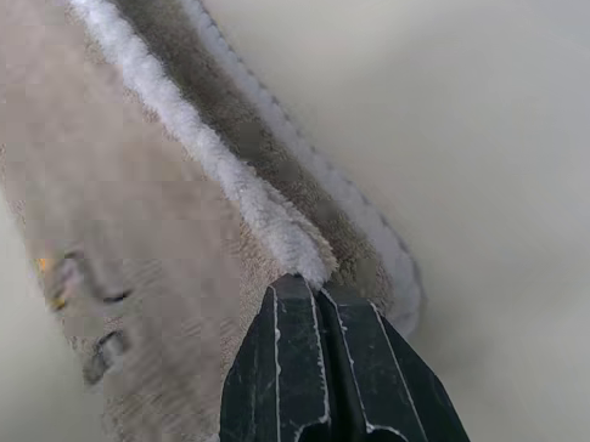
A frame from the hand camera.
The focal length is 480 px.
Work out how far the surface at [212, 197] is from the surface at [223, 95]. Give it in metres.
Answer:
~0.043 metres.
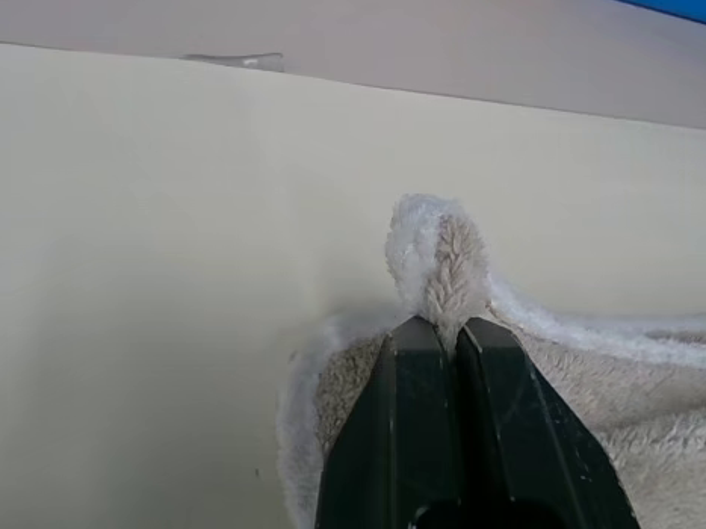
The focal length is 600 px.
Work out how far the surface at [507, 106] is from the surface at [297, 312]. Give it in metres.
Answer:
~0.172 metres.
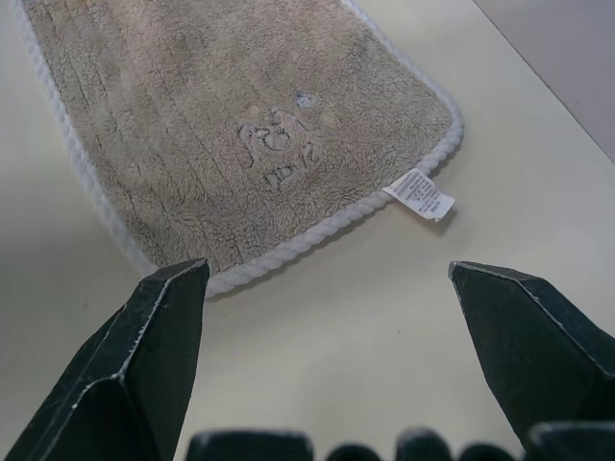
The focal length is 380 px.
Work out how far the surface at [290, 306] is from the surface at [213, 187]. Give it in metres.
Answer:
~0.073 metres.
